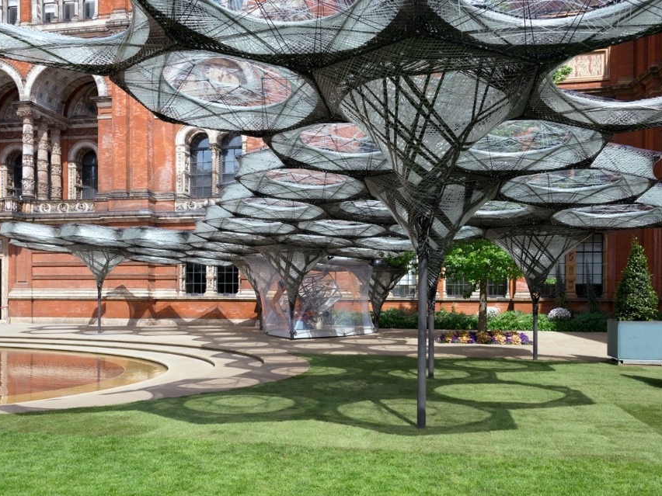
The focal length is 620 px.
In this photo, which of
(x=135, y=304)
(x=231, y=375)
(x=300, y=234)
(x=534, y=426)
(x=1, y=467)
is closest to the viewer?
(x=1, y=467)

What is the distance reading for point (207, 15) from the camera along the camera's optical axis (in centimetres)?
693

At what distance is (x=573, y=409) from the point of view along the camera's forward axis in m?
10.4

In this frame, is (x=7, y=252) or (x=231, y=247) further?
(x=7, y=252)

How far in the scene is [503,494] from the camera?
20.4 ft

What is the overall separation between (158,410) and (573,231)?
1341 centimetres

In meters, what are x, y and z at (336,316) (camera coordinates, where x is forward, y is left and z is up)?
(26.78, -0.25, -2.93)

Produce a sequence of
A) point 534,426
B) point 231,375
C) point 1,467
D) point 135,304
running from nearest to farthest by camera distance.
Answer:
1. point 1,467
2. point 534,426
3. point 231,375
4. point 135,304

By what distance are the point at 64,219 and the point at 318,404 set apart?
28705 millimetres

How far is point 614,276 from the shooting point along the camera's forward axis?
31.9 m

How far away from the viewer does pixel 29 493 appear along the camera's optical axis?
6157mm

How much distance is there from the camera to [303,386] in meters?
12.5

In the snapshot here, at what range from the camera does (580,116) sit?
394 inches

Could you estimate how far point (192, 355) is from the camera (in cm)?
1881

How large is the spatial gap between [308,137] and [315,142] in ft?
1.35

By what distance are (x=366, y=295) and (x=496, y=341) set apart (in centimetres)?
676

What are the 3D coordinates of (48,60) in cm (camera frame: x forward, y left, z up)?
(789, 358, 237)

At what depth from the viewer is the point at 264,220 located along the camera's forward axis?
18.7 meters

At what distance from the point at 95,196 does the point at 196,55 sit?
3250cm

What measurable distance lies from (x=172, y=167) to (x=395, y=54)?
2949 cm

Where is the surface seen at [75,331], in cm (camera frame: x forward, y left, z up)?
(2828, 1159, -381)

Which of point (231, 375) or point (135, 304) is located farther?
point (135, 304)

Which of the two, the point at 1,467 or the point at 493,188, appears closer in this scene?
the point at 1,467
